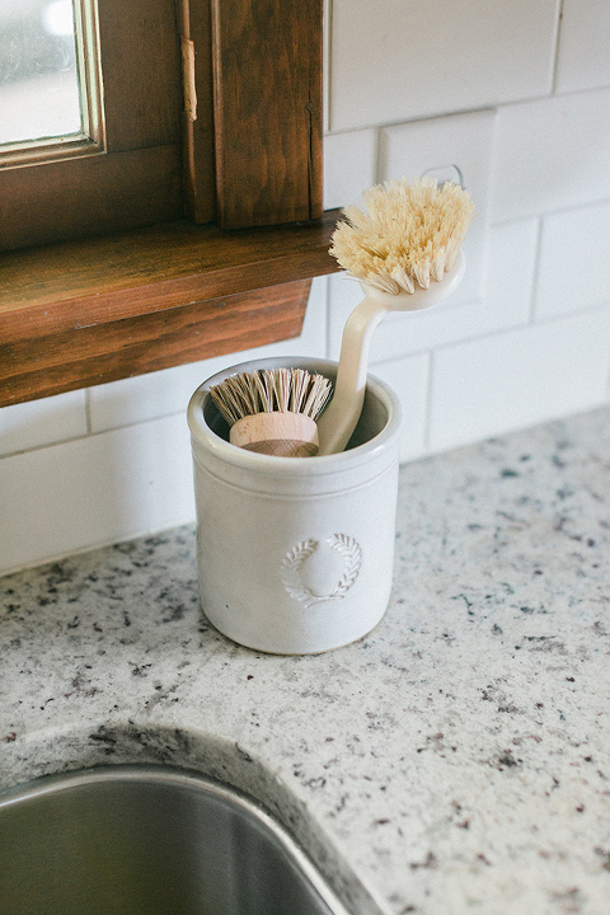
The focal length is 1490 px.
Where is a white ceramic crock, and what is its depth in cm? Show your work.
Location: (295, 526)
Opposite edges: (290, 653), (303, 359)
Size in pixels = √((303 − 290)² + (653 − 359)²) = 294 px
Physical size ≈ 16.8 cm
Depth = focal length × physical size / size in pixels = 1490 × 16.8 / 294 = 85.1 cm
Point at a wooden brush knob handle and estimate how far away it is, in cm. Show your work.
Location: (276, 435)
Opposite edges: (231, 431), (317, 437)
Size in pixels = √((317 − 231)² + (437 − 431)²) = 86 px
Physical size ≈ 4.9 cm
Depth = focal length × physical size / size in pixels = 1490 × 4.9 / 86 = 84.9 cm
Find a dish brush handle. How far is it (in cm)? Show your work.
Location: (350, 378)
Opposite edges: (328, 454), (371, 296)
Size in pixels = √((371 − 328)² + (454 − 296)²) = 164 px
Physical size ≈ 9.7 cm
Depth = focal length × physical size / size in pixels = 1490 × 9.7 / 164 = 88.1 cm
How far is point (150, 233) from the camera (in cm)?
91.3
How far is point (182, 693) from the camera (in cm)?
85.4
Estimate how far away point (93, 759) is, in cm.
85.0
